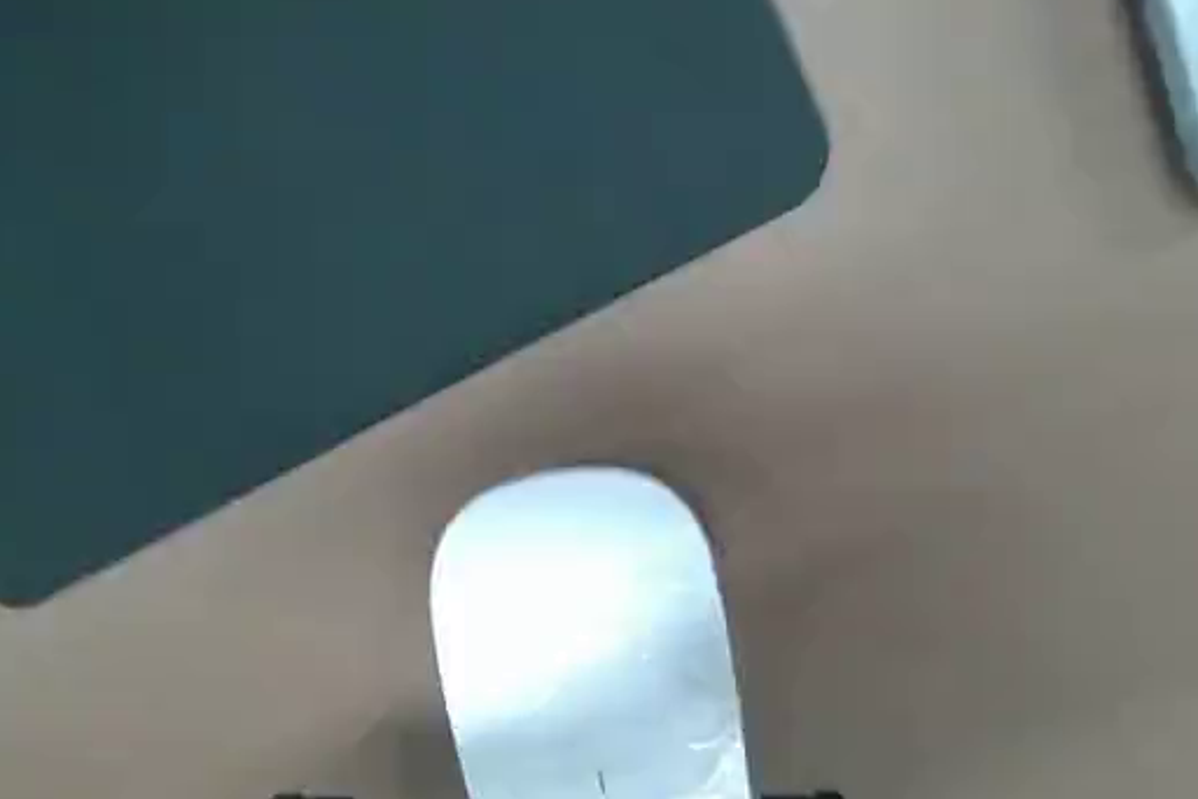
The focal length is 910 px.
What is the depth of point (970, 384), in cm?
17.4
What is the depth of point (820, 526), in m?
0.185
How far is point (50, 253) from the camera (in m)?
0.181
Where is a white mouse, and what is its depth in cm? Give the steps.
Position in the image: (580, 629)
Edge pixels: (454, 731), (733, 683)
Size in pixels = √((733 - 454)² + (731 - 683)²) = 283 px
Real size ≈ 5.7 cm
Distance from the camera = focal length · real size / size in pixels = 910 · 5.7 / 283 = 18.3 cm
